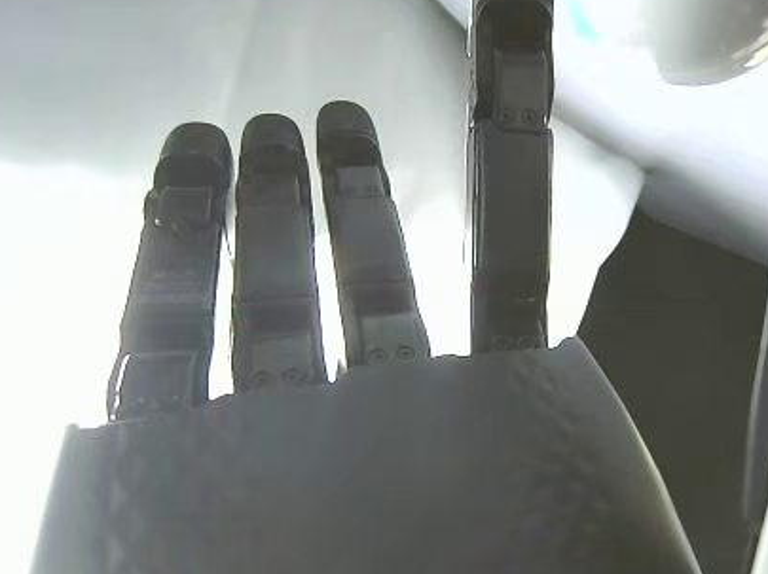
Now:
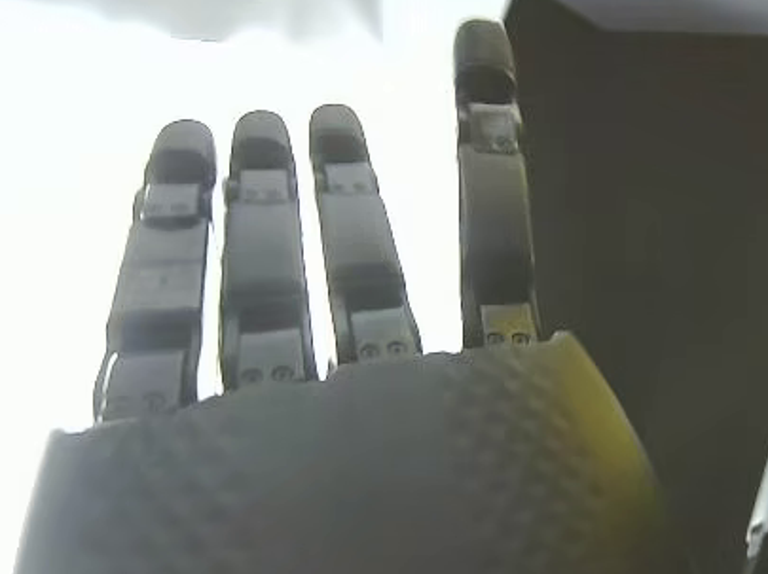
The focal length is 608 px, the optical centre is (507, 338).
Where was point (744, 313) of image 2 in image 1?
[722, 543]
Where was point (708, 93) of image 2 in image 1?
[753, 317]
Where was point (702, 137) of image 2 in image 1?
[734, 357]
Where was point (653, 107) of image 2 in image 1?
[693, 309]
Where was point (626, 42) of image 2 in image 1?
[687, 238]
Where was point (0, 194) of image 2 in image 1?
out of view
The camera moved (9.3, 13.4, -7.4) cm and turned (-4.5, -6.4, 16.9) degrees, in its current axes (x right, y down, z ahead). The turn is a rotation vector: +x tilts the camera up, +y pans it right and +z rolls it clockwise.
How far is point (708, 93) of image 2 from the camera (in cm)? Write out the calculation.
Match in image 1: (753, 317)
Lens distortion: small
Corrected for the turn = (753, 317) rotated by (4.5, 6.4, -16.9) degrees = (813, 181)
Parallax in x = 813 - 708 = 105 px
Pixels from centre = 813 - 507 = 306 px
Depth = (focal length * move right - pixels from centre * move ahead) / parallax = (608 * 9.3 - 306 * (-7.4)) / 105 = (5654.4 - (-2264.4)) / 105 = 7918.8 / 105 = 75.4 cm
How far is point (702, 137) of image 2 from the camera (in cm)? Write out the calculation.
Match in image 1: (734, 357)
Lens distortion: small
Corrected for the turn = (734, 357) rotated by (4.5, 6.4, -16.9) degrees = (804, 229)
Parallax in x = 804 - 702 = 102 px
Pixels from centre = 804 - 507 = 297 px
Depth = (focal length * move right - pixels from centre * move ahead) / parallax = (608 * 9.3 - 297 * (-7.4)) / 102 = (5654.4 - (-2197.8)) / 102 = 7852.2 / 102 = 77.0 cm
